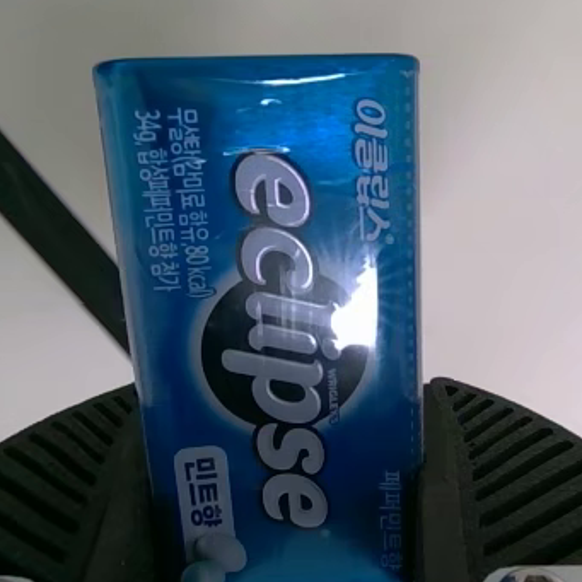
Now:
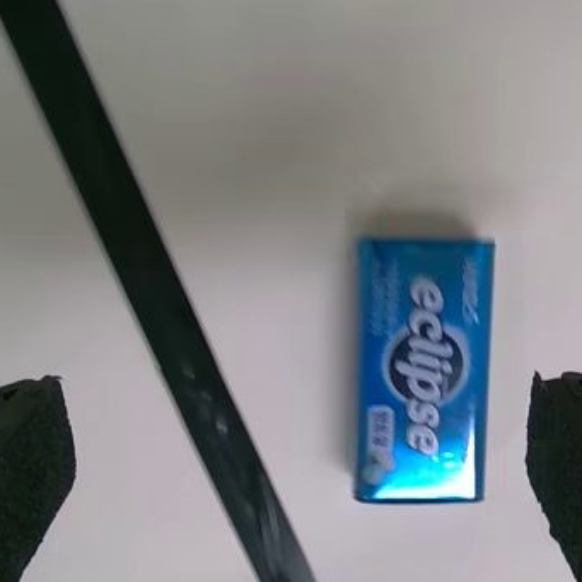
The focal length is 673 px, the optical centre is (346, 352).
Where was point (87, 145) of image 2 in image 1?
out of view
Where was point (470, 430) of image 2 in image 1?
moved
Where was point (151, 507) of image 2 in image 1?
hidden
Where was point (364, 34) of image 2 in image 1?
out of view
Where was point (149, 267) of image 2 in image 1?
[32, 208]
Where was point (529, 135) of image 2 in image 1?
out of view
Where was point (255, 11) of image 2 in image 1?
out of view
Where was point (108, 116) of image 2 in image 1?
out of view
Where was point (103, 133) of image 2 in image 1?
out of view
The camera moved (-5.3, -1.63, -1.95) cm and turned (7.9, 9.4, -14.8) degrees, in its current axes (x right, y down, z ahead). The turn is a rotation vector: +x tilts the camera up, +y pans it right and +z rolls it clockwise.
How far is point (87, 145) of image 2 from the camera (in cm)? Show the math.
Same point in image 1: out of view, so can't triangulate
Depth ≈ 19.9 cm
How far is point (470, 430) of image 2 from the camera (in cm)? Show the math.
Same point in image 1: it moved, so can't triangulate
Depth ≈ 19.4 cm
